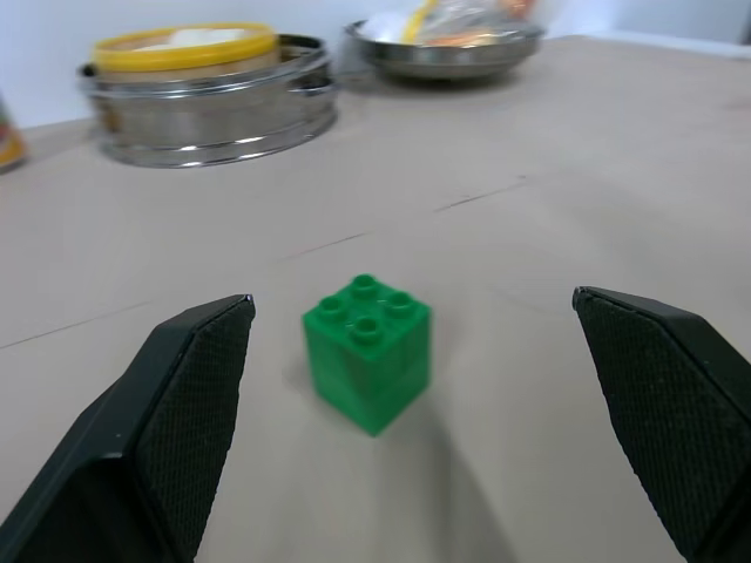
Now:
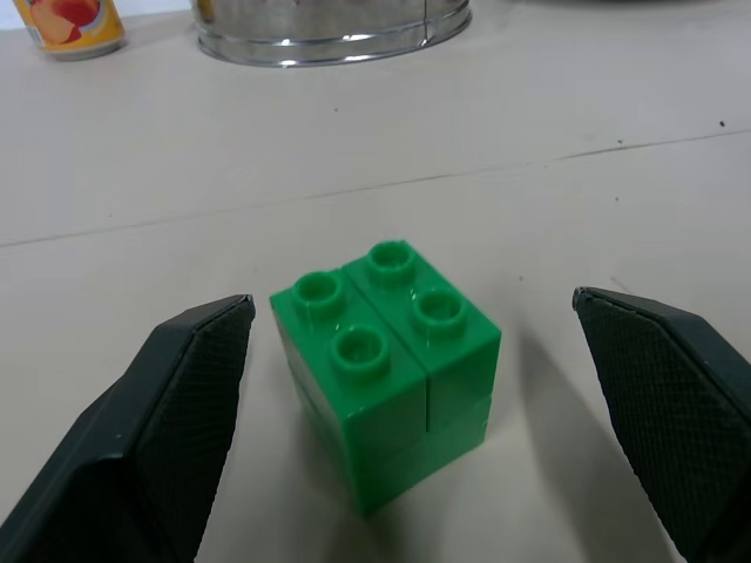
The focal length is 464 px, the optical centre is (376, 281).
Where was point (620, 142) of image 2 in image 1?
[461, 198]
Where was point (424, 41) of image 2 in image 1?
[305, 137]
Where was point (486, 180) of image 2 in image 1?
[380, 235]
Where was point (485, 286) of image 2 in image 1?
hidden
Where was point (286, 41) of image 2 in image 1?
[192, 147]
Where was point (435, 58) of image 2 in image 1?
[316, 149]
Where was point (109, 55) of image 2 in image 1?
[14, 171]
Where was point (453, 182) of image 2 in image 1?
[358, 240]
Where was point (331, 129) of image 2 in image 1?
[253, 213]
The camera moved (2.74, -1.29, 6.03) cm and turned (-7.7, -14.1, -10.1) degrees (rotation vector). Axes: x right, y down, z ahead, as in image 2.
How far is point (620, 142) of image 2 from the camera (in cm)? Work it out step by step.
In image 1: (461, 198)
Lens distortion: small
With the camera's turn undone = (461, 198) rotated by (7.7, 14.1, 10.1) degrees = (613, 151)
Disparity in y = 151 - 142 = 9 px, too small to triangulate
Depth ≈ 19.0 cm
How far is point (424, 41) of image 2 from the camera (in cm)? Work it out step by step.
In image 1: (305, 137)
Lens distortion: small
With the camera's turn undone = (305, 137) rotated by (7.7, 14.1, 10.1) degrees = (452, 65)
Disparity in x = 452 - 424 = 28 px
Pixels from centre = 452 - 376 = 76 px
Depth = (focal length × move right - pixels from centre × move ahead) / disparity = (464 × 2.74 - 76 × 6.03) / 28 = (1271.36 - 458.28) / 28 = 813.08 / 28 = 29.0 cm
